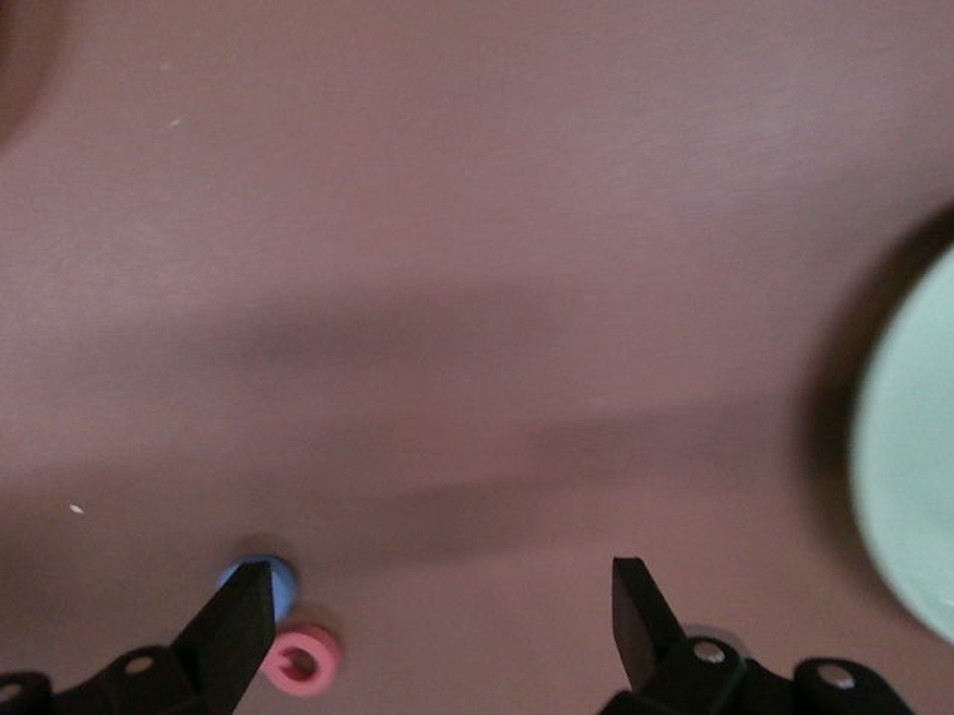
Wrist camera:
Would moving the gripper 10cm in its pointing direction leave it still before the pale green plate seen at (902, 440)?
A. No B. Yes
A

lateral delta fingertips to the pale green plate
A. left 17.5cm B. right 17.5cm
B

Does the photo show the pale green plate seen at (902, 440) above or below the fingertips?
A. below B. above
B

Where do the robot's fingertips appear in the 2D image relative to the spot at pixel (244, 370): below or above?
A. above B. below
B

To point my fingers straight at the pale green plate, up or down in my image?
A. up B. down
A

